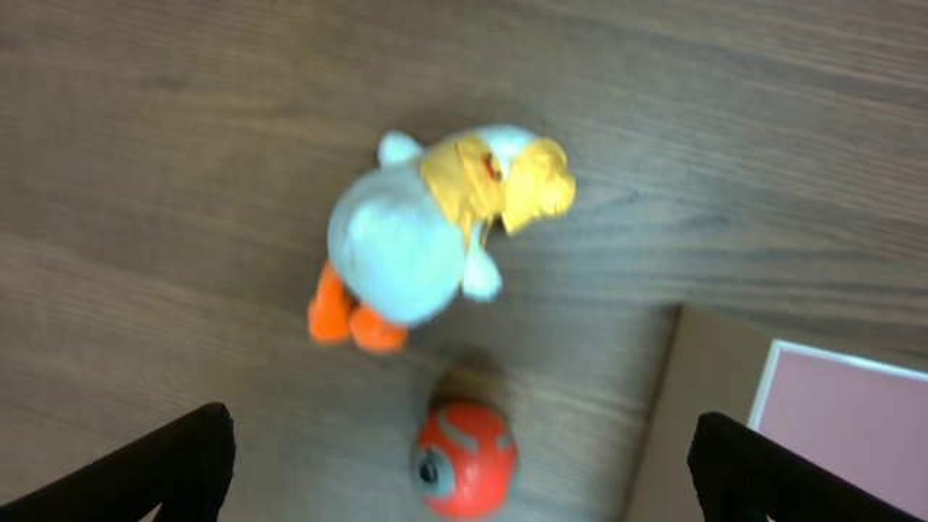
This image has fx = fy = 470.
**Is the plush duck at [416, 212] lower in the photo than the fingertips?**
no

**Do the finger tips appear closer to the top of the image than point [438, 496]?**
yes

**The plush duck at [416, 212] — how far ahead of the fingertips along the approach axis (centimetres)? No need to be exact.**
12 centimetres

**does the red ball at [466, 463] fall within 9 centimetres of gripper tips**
no

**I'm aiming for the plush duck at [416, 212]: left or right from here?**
left

